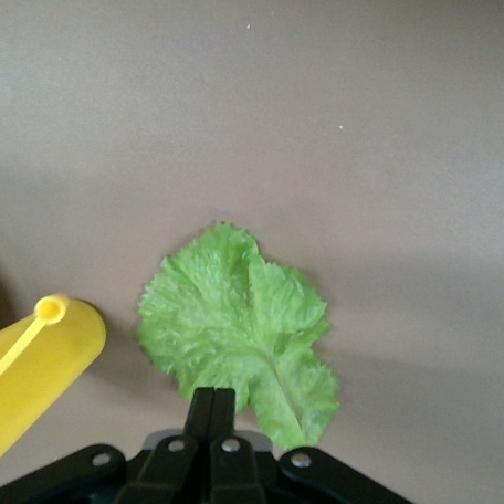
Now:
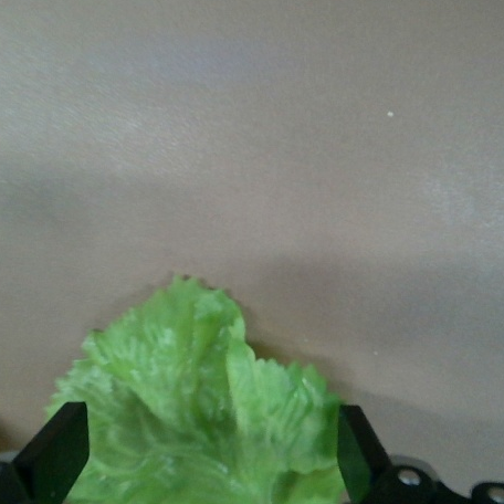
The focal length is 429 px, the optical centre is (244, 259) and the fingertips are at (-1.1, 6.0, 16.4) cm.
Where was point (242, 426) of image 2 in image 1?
[257, 303]
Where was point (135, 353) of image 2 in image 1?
[198, 263]
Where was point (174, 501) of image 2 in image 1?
[216, 355]
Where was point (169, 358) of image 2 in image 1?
[217, 267]
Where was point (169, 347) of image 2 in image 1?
[216, 260]
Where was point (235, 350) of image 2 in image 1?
[253, 261]
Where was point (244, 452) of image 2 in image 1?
[258, 320]
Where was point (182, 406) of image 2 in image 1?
[223, 294]
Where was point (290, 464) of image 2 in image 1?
[284, 327]
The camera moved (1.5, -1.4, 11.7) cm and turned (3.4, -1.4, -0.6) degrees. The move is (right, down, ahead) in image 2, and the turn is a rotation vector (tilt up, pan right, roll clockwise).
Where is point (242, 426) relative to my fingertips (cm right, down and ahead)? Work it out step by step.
In image 1: (257, 303)
Lens distortion: small
Without the rotation = (257, 303) rotated by (-3.4, 1.4, 0.6) degrees = (267, 329)
Shift in y = 329 - 426 = -97 px
Pixels from centre = 329 - 259 = 70 px
Depth = (focal length · move down - pixels from centre · move ahead) / shift = (429 · (-1.4) - 70 · 11.7) / (-97) = (-600.6 - 819) / (-97) = -1419.6 / (-97) = 14.6 cm
Right of the camera = (x - centre x) · depth / focal length = (242 - 244) · 14.6 / 429 = -0.1 cm
Down from the camera = (y - centre y) · depth / focal length = (426 - 259) · 14.6 / 429 = 5.7 cm
From the fingertips = (right, down, depth) - fingertips = (-0.1, 5.7, 14.6) - (-1.1, 6.0, 16.4) = (1.0, -0.3, -1.8) cm
Is that point where the fingertips would close? yes
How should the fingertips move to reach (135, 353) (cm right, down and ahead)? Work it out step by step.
In image 1: (198, 263)
Lens distortion: small
Without the rotation = (198, 263) rotated by (-3.4, 1.4, 0.6) degrees = (208, 288)
Shift in x = 208 - 135 = 73 px
Pixels from centre = 208 - 244 = -36 px
Depth = (focal length · move right - pixels from centre · move ahead) / shift = (429 · 1.5 - (-36) · 11.7) / 73 = (643.5 - (-421.2)) / 73 = 1064.7 / 73 = 14.6 cm
Right of the camera = (x - centre x) · depth / focal length = (135 - 244) · 14.6 / 429 = -3.7 cm
Down from the camera = (y - centre y) · depth / focal length = (353 - 259) · 14.6 / 429 = 3.2 cm
From the fingertips = (right, down, depth) - fingertips = (-3.7, 3.2, 14.6) - (-1.1, 6.0, 16.4) = (-2.6, -2.8, -1.8) cm
Is that point where the fingertips would close? no
